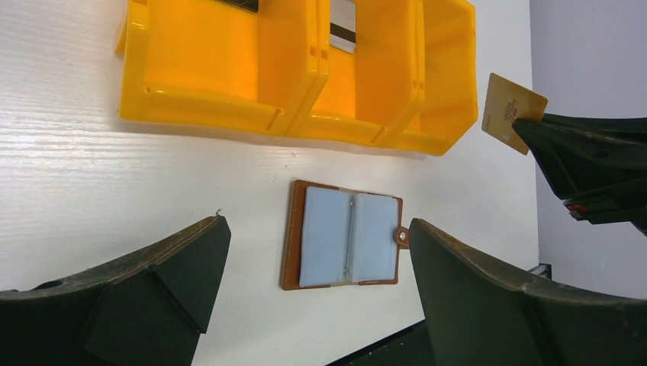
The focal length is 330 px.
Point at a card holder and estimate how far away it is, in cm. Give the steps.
Position in the image: (346, 235)
Endpoints: (341, 284), (353, 190)
Apparent span = √((353 − 341)² + (284 − 190)²) = 95 px
Real span ≈ 10.1 cm
Distance = focal length × real span ÷ apparent span = 330 × 10.1 ÷ 95 = 35.1 cm
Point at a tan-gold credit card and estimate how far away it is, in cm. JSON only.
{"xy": [513, 102], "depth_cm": 29.7}
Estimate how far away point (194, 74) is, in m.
0.26
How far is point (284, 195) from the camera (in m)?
0.31
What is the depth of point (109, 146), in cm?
22.6
